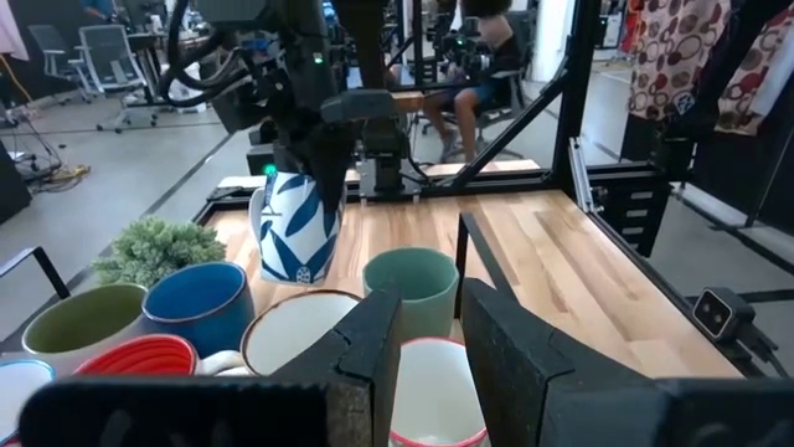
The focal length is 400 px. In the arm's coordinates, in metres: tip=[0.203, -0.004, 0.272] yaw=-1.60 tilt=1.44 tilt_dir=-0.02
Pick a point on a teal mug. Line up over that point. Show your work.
Teal mug: at (414, 271)
Where the gripper would land: below the image
Gap right in the image ≈ -0.005 m
Gap up in the image ≈ 0.256 m
Image right, in the arm's axes = (cos(yaw), sin(yaw)) = (cos(-1.60), sin(-1.60)) = (-0.029, -1.000)
Image up, in the arm's axes = (-sin(yaw), cos(yaw)) = (1.000, -0.029)
Move = gap right × image right + gap up × image up = -0.005 × (-0.029, -1.000) + 0.256 × (1.000, -0.029) = (0.256, -0.002) m
Target = tip + move = (0.203, -0.004) + (0.256, -0.002) = (0.459, -0.006) m
Length of the move = √(0.256² + (-0.002)²) = 0.256 m
Lined up to begin with (within 0.02 m)? 0.256 ≥ 0.02, so no
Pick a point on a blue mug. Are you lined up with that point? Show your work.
Blue mug: at (196, 303)
Where the gripper would land: below the image
Gap right in the image ≈ -0.215 m
Gap up in the image ≈ 0.217 m
Image right, in the arm's axes = (cos(yaw), sin(yaw)) = (cos(-1.60), sin(-1.60)) = (-0.029, -1.000)
Image up, in the arm's axes = (-sin(yaw), cos(yaw)) = (1.000, -0.029)
Move = gap right × image right + gap up × image up = -0.215 × (-0.029, -1.000) + 0.217 × (1.000, -0.029) = (0.223, 0.209) m
Target = tip + move = (0.203, -0.004) + (0.223, 0.209) = (0.426, 0.205) m
Length of the move = √(0.223² + 0.209²) = 0.306 m
Lined up (within 0.02 m)? 0.306 ≥ 0.02, so no
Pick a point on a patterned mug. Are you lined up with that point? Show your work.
Patterned mug: at (295, 230)
Where the gripper would land: below the image
Gap right in the image ≈ -0.117 m
Gap up in the image ≈ 0.251 m
Image right, in the arm's axes = (cos(yaw), sin(yaw)) = (cos(-1.60), sin(-1.60)) = (-0.029, -1.000)
Image up, in the arm's axes = (-sin(yaw), cos(yaw)) = (1.000, -0.029)
Move = gap right × image right + gap up × image up = -0.117 × (-0.029, -1.000) + 0.251 × (1.000, -0.029) = (0.254, 0.110) m
Target = tip + move = (0.203, -0.004) + (0.254, 0.110) = (0.457, 0.106) m
Length of the move = √(0.254² + 0.110²) = 0.277 m
Lined up (within 0.02 m)? 0.277 ≥ 0.02, so no
